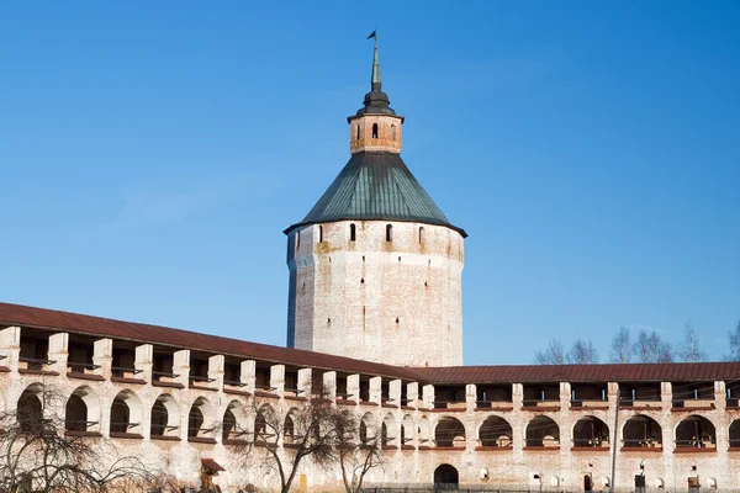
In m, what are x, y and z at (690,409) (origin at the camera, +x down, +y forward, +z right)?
(8.88, 71.38, 17.40)

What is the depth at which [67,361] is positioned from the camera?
2180 inches

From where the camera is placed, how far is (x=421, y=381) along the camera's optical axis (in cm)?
7825

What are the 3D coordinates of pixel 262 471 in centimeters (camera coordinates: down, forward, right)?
(1078, 6291, -517)

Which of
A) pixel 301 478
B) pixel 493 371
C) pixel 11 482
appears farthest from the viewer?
pixel 493 371

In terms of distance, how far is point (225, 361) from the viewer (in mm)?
63719

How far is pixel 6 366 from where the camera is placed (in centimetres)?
4950

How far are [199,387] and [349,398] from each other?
12735 millimetres

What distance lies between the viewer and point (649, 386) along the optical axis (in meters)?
74.3

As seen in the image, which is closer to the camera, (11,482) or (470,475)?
(11,482)

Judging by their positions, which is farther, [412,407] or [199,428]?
[412,407]

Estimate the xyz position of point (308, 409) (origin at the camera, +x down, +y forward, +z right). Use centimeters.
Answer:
(801, 6438, -299)

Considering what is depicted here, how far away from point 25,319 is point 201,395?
11725 millimetres

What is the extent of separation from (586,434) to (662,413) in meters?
6.74

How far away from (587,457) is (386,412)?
11419 millimetres

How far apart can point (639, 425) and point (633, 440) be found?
3.36m

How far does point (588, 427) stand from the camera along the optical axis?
77688 millimetres

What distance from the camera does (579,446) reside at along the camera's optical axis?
74.0 meters

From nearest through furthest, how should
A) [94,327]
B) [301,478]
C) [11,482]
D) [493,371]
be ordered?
[11,482]
[94,327]
[301,478]
[493,371]

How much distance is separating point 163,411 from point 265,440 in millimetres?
5172

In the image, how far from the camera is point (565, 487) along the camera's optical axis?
72688mm

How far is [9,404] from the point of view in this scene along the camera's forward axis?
162ft

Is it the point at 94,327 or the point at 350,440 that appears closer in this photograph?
the point at 94,327
